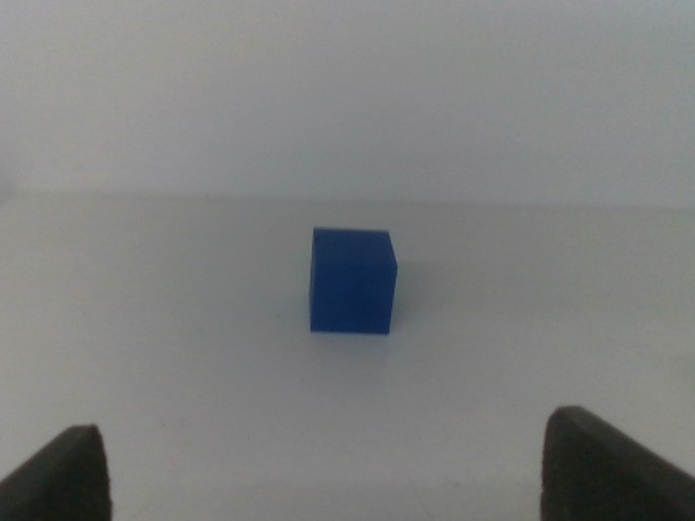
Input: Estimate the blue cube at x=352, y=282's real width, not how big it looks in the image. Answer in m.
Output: Roughly 0.052 metres
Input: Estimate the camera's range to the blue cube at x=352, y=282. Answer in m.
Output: Roughly 0.440 metres
